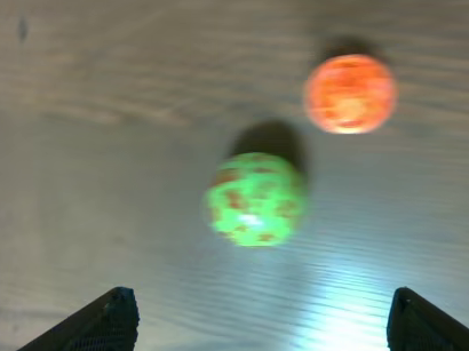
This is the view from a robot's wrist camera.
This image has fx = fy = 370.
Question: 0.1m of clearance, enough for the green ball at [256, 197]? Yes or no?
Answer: yes

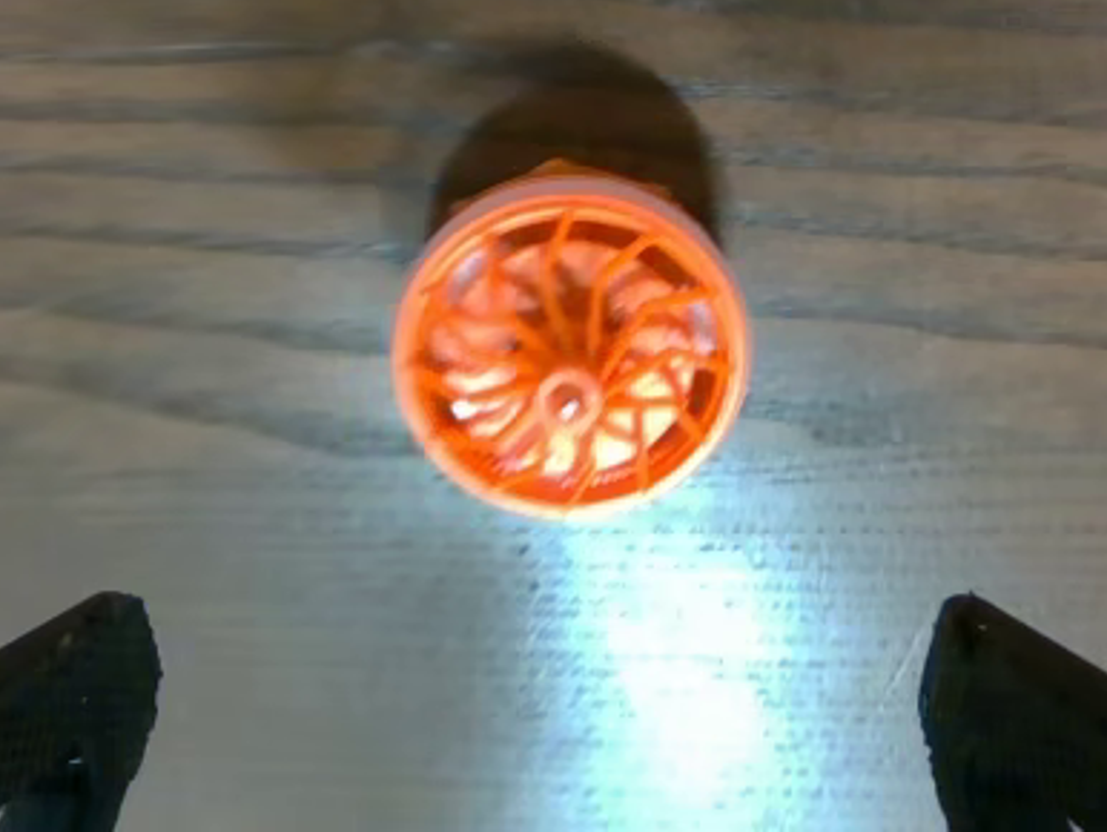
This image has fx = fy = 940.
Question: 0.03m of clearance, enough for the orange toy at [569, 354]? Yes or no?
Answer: no

